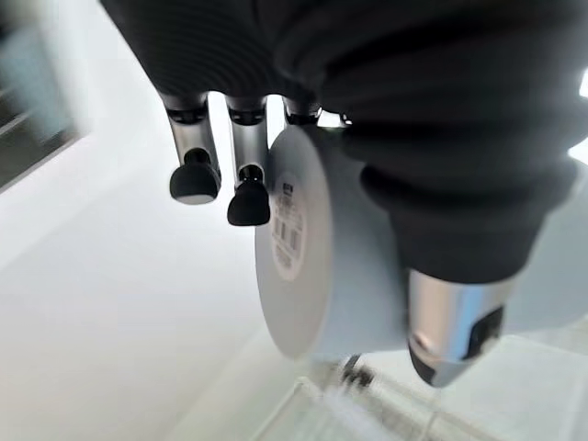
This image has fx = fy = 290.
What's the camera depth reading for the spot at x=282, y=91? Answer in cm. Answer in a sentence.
The spot at x=282, y=91 has a depth from the camera of 8.7 centimeters.
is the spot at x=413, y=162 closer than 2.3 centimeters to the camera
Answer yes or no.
no
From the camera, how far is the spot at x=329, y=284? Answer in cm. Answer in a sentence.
The distance from the camera to the spot at x=329, y=284 comes out to 8.0 centimeters.
